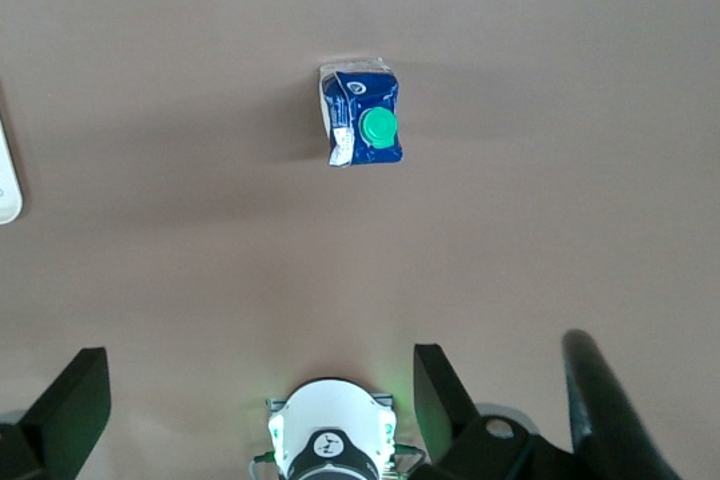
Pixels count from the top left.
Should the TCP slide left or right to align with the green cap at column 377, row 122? right
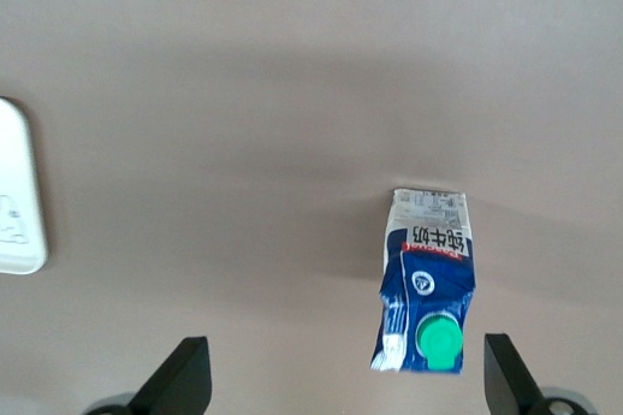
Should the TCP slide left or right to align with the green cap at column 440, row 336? right
